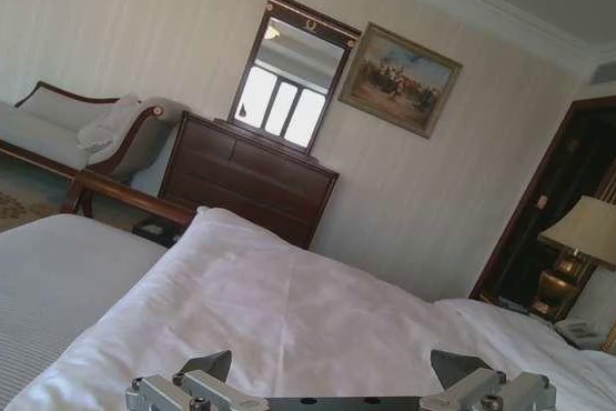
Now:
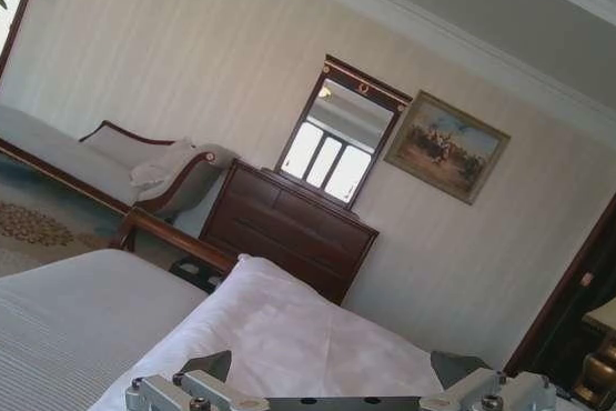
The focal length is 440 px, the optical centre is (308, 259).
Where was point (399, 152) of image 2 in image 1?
[353, 91]
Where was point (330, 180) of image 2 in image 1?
[288, 126]
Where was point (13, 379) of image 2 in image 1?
out of view
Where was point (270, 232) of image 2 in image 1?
[230, 184]
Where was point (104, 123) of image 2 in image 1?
[40, 85]
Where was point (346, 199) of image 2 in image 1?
[305, 144]
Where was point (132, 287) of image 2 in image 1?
[89, 249]
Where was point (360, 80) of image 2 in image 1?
[306, 16]
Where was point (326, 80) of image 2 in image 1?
[272, 19]
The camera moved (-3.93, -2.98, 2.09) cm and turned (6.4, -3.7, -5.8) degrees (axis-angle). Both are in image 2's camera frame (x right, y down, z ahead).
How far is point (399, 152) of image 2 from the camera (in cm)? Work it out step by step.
Same point in image 1: (353, 91)
Lens distortion: small
With the camera's turn undone = (353, 91) rotated by (-6.4, 3.7, 5.8) degrees = (394, 150)
Disparity in x = 394 - 399 = -5 px, too small to triangulate
Depth ~ 349.5 cm
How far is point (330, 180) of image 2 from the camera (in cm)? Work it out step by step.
Same point in image 1: (288, 126)
Lens distortion: small
With the camera's turn undone = (288, 126) rotated by (-6.4, 3.7, 5.8) degrees = (327, 178)
Disparity in x = 327 - 330 = -3 px, too small to triangulate
Depth ~ 354.1 cm
